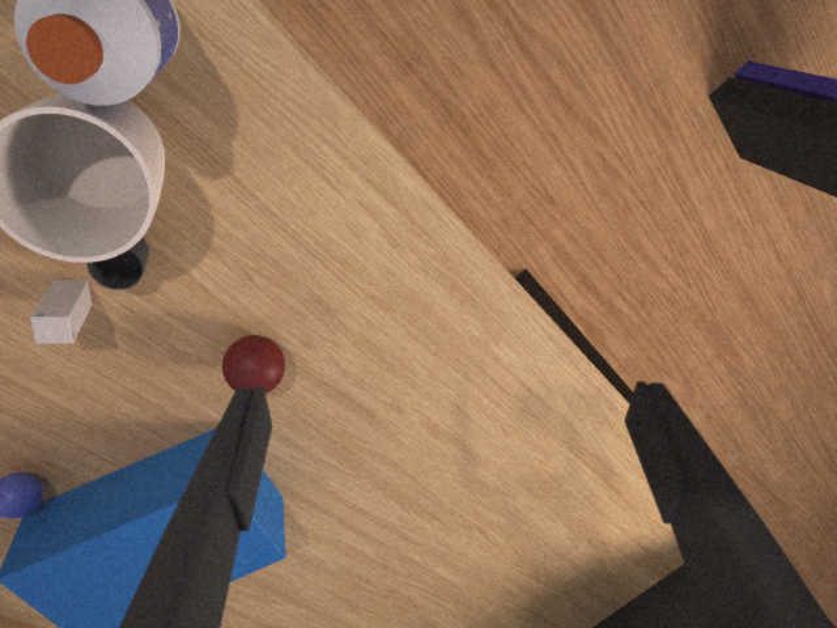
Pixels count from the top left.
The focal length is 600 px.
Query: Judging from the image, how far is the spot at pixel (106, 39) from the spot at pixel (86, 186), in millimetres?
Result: 193
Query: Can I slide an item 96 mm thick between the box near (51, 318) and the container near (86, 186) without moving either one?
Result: No
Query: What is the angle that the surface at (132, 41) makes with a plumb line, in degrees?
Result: 33
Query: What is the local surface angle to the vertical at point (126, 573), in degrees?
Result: 90
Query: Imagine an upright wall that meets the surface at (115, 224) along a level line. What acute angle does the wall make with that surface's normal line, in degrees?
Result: 86
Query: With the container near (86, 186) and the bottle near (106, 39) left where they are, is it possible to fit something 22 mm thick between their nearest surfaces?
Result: No
